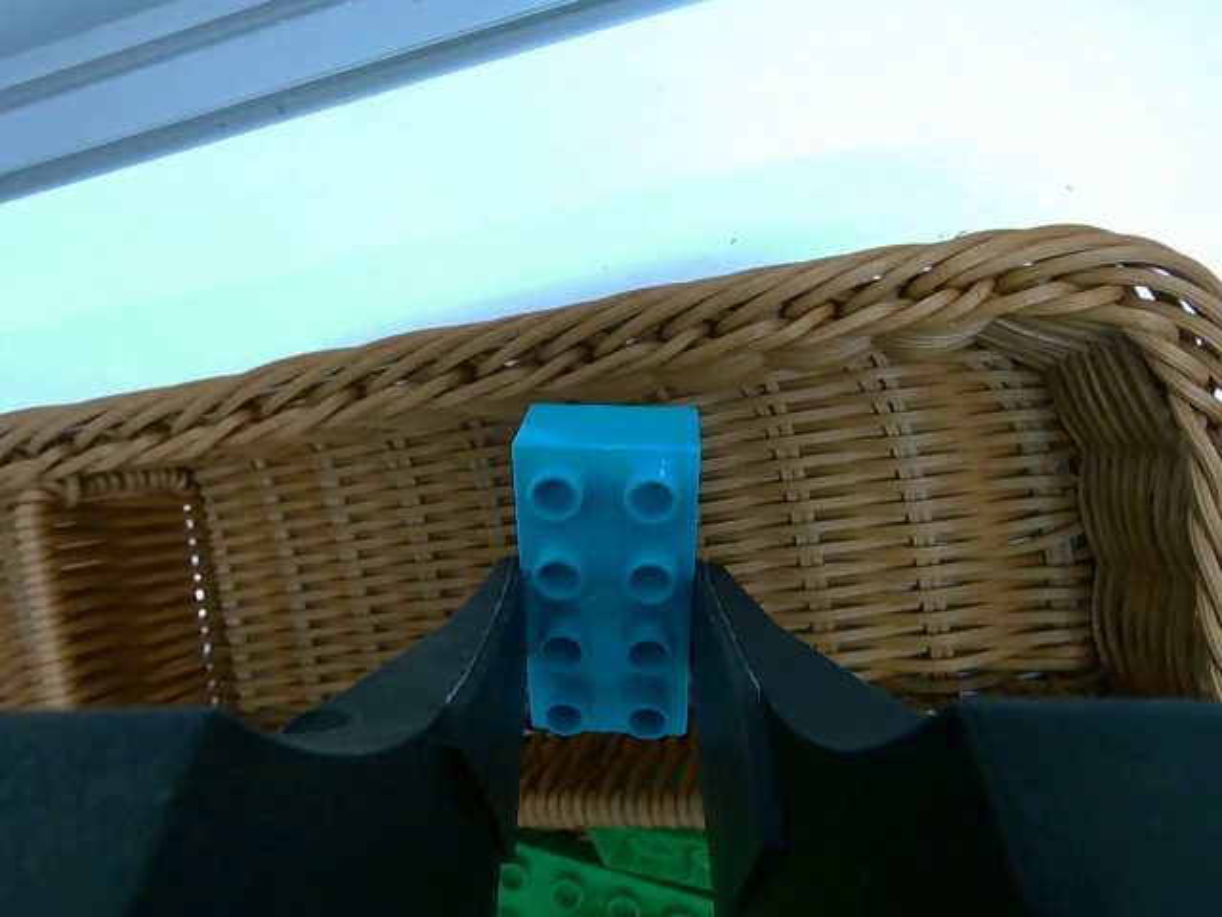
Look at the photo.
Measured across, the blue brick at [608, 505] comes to 0.031 m.
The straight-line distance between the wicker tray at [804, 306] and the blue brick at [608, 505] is 0.055 m.
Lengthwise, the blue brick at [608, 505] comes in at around 0.064 m.
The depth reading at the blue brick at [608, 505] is 0.130 m.
